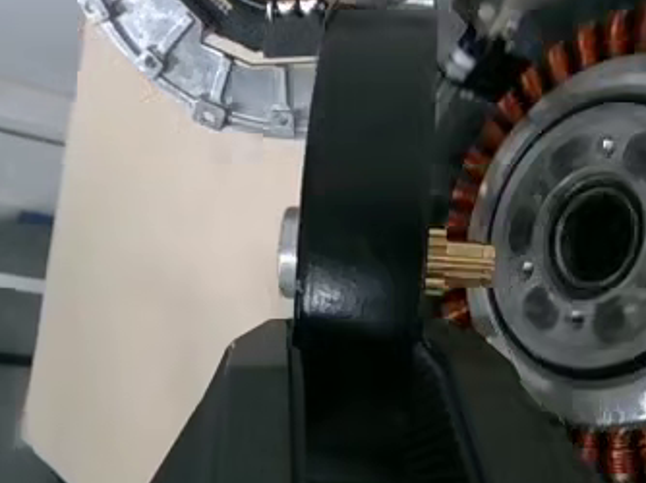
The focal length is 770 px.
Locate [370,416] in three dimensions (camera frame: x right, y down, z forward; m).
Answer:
(0.005, 0.020, 0.087)

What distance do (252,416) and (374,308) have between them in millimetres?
21

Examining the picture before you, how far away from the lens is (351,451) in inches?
3.43

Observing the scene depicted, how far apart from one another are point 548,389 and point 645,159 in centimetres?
4.2

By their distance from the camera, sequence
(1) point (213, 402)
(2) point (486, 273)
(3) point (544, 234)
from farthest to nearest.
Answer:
(3) point (544, 234), (2) point (486, 273), (1) point (213, 402)

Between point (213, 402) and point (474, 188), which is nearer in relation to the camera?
point (213, 402)

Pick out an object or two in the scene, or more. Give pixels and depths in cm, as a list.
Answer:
- housing [631, 257]: 12.8 cm

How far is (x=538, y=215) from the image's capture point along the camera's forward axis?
144 mm

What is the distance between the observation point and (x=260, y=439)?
0.069 metres

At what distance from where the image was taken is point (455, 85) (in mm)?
159

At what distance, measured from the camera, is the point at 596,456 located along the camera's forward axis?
0.421 feet

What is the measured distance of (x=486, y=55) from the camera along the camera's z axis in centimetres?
15.4

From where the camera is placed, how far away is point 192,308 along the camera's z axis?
1.047 feet

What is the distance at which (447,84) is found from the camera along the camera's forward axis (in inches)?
6.28

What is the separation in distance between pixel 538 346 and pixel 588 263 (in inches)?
0.68

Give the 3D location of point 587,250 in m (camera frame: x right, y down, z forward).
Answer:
(0.045, 0.002, 0.135)

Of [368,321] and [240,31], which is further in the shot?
[240,31]

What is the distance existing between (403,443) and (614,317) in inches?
2.25
